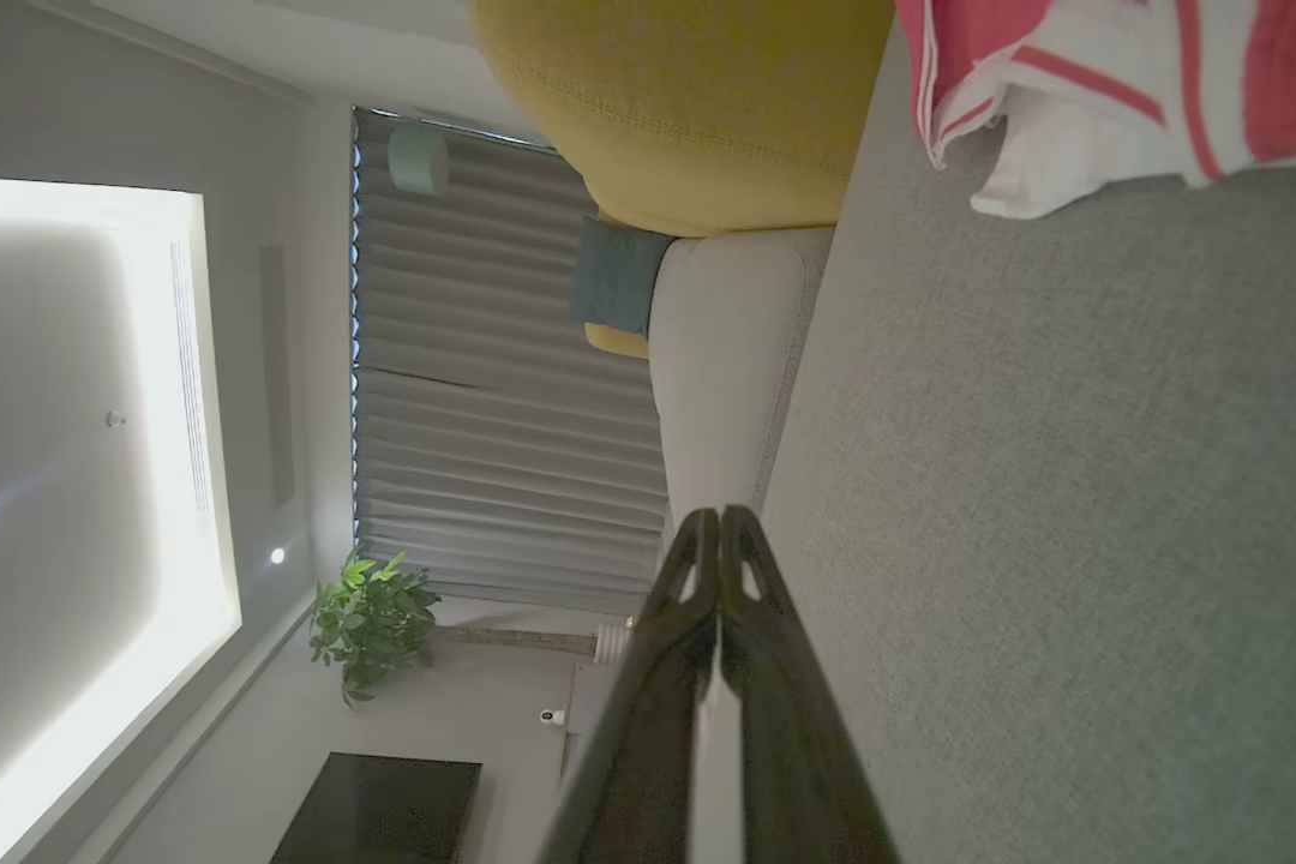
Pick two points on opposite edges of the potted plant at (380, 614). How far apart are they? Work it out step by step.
Real size ≈ 75.0 cm
Endpoints: (321, 662), (427, 577)
Apparent size = sqrt((427 - 321)^2 + (662 - 577)^2) = 136 px
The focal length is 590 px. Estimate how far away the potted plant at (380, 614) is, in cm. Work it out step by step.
Distance from the camera = focal length * real size / apparent size = 590 * 75.0 / 136 = 325.4 cm
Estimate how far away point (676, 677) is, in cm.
7.3
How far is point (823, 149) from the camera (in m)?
0.49
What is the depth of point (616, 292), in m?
2.69
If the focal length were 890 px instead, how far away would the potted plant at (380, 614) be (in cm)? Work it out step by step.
Distance from the camera = focal length * real size / apparent size = 890 * 75.0 / 136 = 490.8 cm
